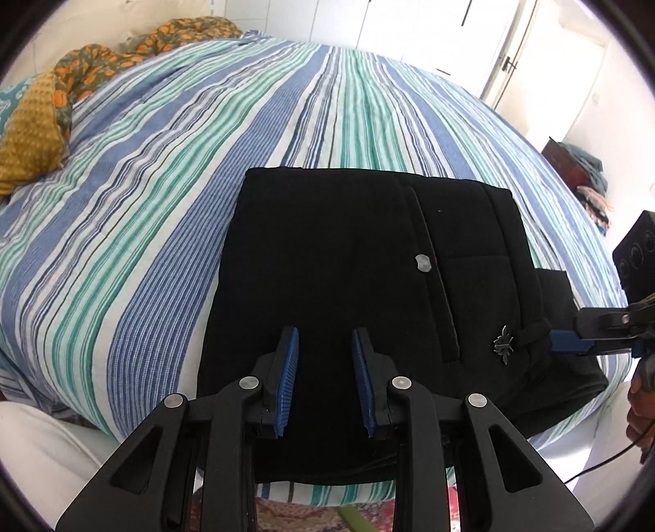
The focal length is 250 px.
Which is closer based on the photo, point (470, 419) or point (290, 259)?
point (470, 419)

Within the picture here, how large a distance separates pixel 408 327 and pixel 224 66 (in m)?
0.77

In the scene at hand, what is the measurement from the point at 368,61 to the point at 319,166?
1050 mm

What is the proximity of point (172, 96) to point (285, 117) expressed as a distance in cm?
27.6

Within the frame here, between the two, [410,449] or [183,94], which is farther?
[183,94]

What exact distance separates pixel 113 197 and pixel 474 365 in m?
0.35

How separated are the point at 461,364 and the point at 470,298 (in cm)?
3.9

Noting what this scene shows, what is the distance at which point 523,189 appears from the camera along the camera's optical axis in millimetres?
389

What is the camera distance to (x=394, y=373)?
8.4cm

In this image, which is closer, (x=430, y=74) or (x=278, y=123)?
(x=278, y=123)

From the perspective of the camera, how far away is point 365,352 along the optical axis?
0.317ft

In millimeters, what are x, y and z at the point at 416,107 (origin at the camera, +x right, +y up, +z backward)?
(220, 387, -483)

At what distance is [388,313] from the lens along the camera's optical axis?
126mm

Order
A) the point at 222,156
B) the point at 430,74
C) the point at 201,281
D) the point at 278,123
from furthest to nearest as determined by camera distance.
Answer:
1. the point at 430,74
2. the point at 278,123
3. the point at 222,156
4. the point at 201,281

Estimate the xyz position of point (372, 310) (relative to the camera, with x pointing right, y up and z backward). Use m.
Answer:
(0.025, -0.021, -0.127)

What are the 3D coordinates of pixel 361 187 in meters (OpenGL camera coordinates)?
(0.026, 0.059, -0.170)

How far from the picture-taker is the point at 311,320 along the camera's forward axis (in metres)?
0.12

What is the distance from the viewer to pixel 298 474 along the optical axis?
8.7cm

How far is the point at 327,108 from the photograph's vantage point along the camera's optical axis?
14.97 inches

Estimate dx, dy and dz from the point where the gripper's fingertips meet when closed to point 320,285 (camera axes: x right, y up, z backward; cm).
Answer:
(-0.2, 2.7, -0.4)

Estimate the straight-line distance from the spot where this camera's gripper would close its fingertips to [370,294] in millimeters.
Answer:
33

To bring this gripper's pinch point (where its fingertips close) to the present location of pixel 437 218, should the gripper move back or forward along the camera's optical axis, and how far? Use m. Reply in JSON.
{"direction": "forward", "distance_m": 0.025}

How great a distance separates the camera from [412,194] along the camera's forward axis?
166 millimetres

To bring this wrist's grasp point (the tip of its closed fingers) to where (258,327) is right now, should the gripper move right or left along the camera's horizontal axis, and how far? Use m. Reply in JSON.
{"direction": "left", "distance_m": 0.033}

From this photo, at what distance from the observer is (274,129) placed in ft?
1.02

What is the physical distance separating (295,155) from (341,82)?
1.377ft

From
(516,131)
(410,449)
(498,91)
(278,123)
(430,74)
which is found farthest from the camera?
(498,91)
